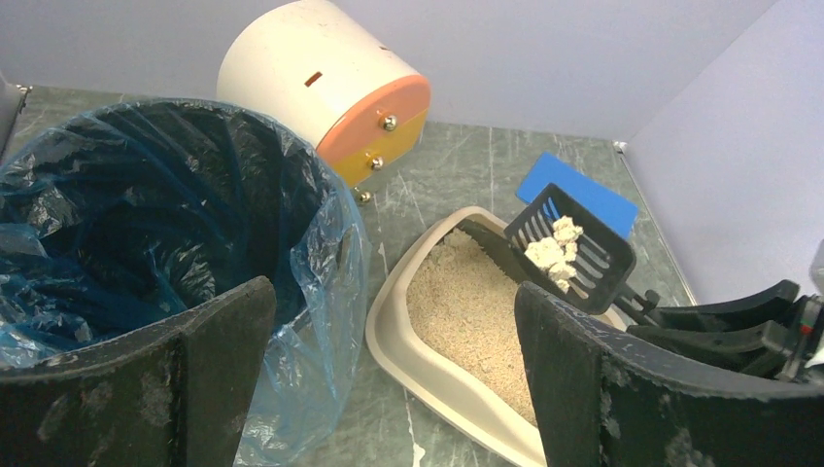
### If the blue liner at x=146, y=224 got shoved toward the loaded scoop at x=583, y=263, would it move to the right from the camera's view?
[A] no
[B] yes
B

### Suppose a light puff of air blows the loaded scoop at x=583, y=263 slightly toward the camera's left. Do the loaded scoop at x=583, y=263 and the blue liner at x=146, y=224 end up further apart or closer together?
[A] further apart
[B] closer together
B

